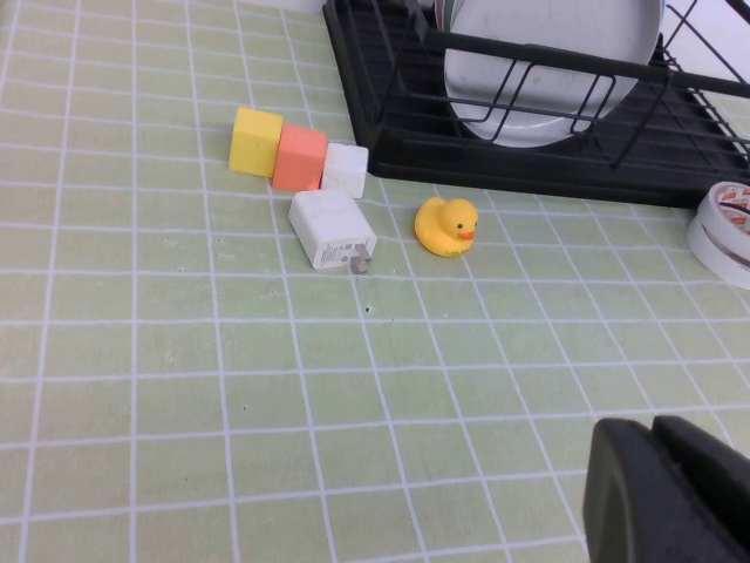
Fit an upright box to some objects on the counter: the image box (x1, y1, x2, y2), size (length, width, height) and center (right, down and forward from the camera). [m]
- white box: [289, 190, 377, 272], [0.057, 0.046, 0.027], [-0.032, -0.034, 0.502] m

